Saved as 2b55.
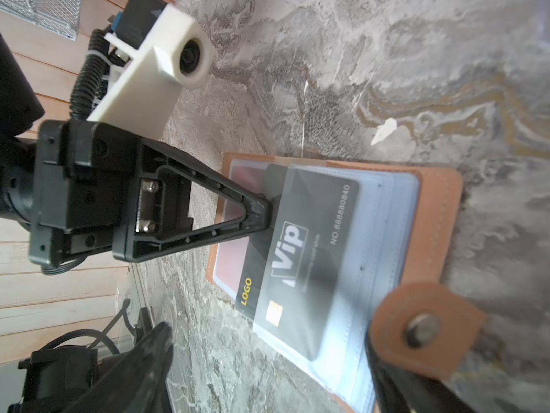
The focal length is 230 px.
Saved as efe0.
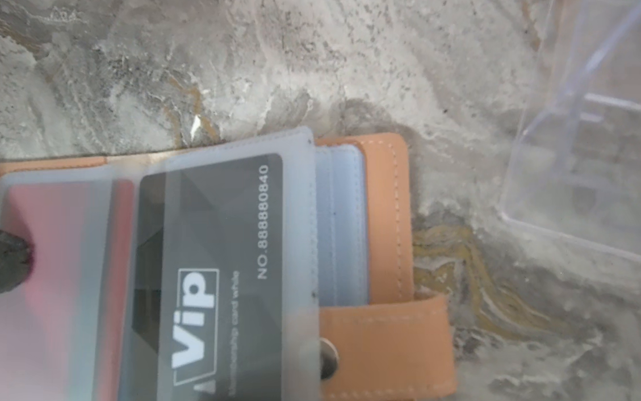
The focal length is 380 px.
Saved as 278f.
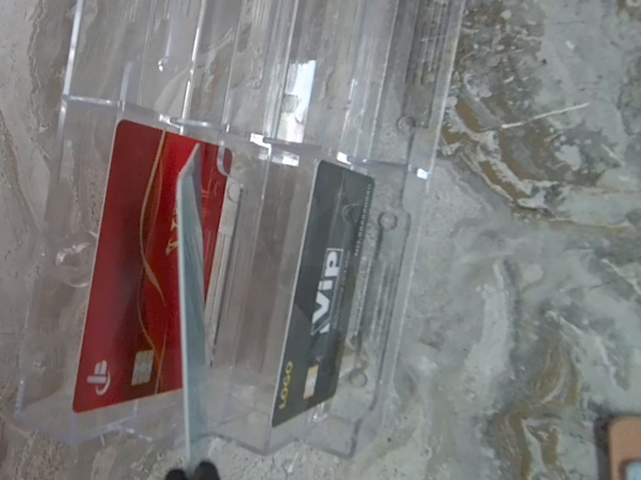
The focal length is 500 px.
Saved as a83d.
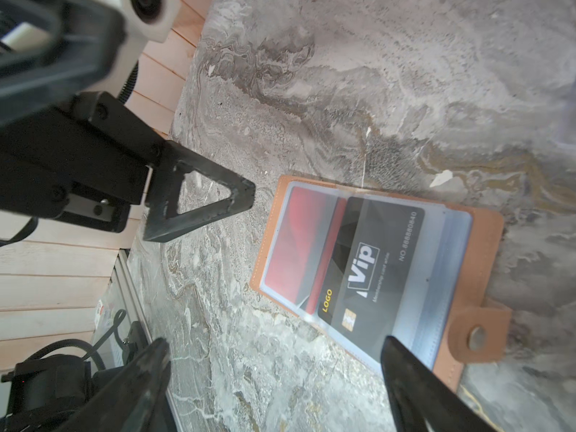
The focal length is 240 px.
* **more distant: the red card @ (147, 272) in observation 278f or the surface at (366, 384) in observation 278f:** the surface at (366, 384) in observation 278f
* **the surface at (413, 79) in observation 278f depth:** 211 millimeters
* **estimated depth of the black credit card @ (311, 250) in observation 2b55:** 117 millimeters
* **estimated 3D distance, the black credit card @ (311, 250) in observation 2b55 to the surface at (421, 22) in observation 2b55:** 103 millimeters
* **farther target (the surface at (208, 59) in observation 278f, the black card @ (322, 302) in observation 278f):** the surface at (208, 59) in observation 278f
